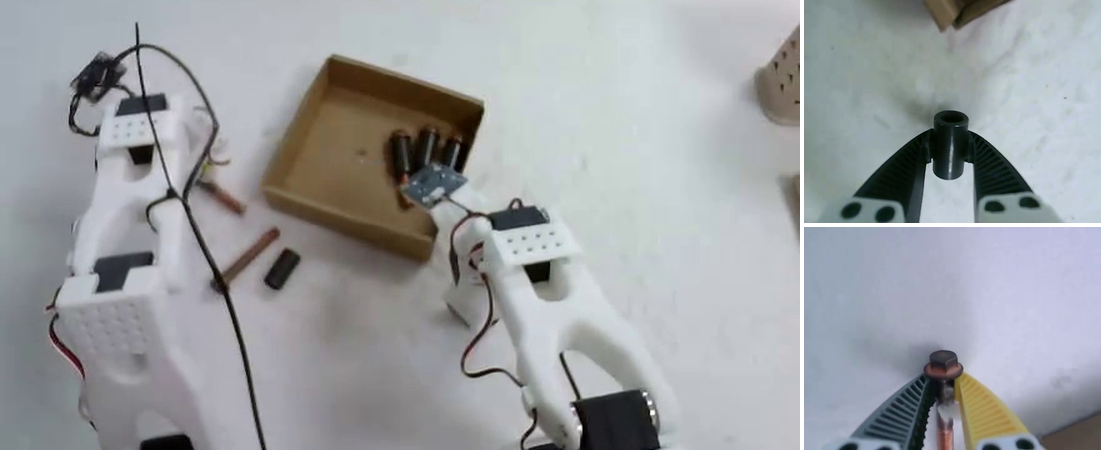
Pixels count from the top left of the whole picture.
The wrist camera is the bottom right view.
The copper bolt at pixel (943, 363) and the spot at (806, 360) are 81 millimeters apart.
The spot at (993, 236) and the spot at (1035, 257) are 27 millimeters apart.
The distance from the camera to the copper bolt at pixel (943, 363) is 109 millimeters.
